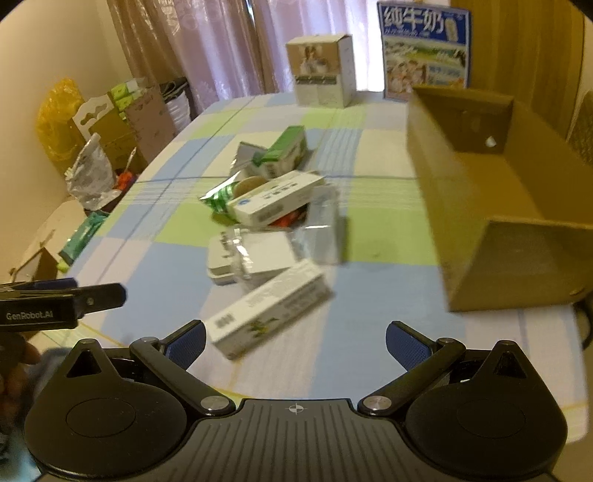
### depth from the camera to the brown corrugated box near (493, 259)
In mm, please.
185

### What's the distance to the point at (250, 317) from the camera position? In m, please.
0.249

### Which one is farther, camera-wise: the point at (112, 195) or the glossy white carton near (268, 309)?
point at (112, 195)

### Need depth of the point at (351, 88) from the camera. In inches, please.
24.6

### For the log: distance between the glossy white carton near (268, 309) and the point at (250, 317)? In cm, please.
1.8

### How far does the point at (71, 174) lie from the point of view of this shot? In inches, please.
35.2

